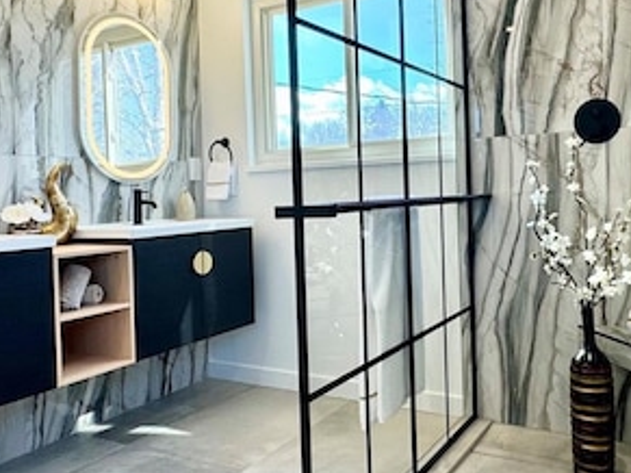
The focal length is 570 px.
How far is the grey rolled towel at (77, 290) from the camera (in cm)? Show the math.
Opposite edges: (75, 264), (75, 310)
Real span ≈ 20.3 cm
Span in the image = 310 − 264 = 46 px
Distance = focal length × real span ÷ span in the image = 570 × 20.3 ÷ 46 = 251.5 cm
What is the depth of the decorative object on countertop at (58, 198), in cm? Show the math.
Opposite edges: (63, 160), (59, 243)
Real span ≈ 37.4 cm
Span in the image = √((63 − 59)² + (243 − 160)²) = 83 px
Distance = focal length × real span ÷ span in the image = 570 × 37.4 ÷ 83 = 256.8 cm
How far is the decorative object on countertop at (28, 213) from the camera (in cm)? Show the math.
Opposite edges: (0, 215), (52, 215)
Real span ≈ 22.9 cm
Span in the image = 52 − 0 = 52 px
Distance = focal length × real span ÷ span in the image = 570 × 22.9 ÷ 52 = 251.0 cm
